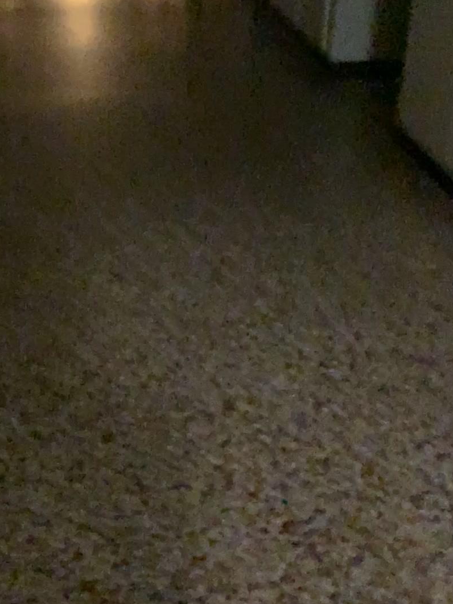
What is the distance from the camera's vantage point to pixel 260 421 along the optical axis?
2271mm

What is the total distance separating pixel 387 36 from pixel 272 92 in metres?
0.72

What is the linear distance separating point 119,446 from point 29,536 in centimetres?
35

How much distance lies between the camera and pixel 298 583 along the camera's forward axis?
1807 millimetres

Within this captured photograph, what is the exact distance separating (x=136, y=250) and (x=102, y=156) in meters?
0.97

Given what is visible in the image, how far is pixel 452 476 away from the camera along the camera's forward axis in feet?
6.92

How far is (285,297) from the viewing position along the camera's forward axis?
2.84 meters

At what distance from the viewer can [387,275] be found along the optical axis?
2.99 m

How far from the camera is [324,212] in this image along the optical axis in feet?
11.4

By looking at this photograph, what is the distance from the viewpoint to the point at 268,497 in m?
2.03

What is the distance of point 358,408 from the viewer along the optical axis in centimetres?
234

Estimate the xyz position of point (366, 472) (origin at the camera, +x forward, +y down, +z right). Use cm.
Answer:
(212, 40, 33)

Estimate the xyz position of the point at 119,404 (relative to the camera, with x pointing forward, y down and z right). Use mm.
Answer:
(2303, 264, -278)

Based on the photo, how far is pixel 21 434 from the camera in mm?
2177

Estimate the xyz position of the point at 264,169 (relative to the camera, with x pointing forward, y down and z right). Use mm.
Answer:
(3844, -572, 162)
